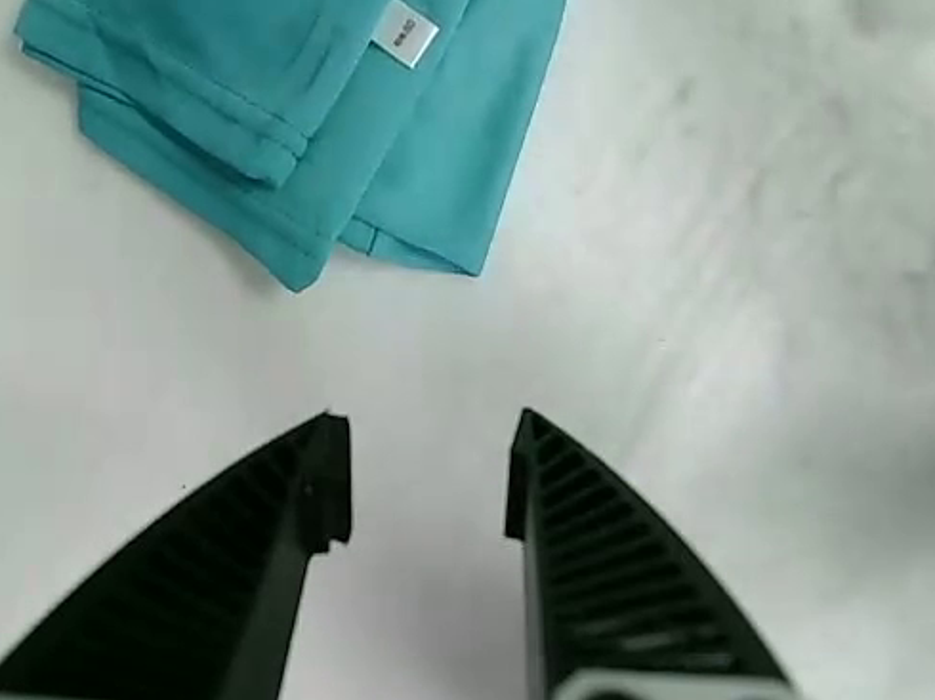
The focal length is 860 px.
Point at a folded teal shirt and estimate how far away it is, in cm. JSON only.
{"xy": [315, 35], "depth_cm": 24.2}
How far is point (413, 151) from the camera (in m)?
0.248
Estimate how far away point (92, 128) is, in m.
0.276
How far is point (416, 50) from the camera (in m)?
0.239
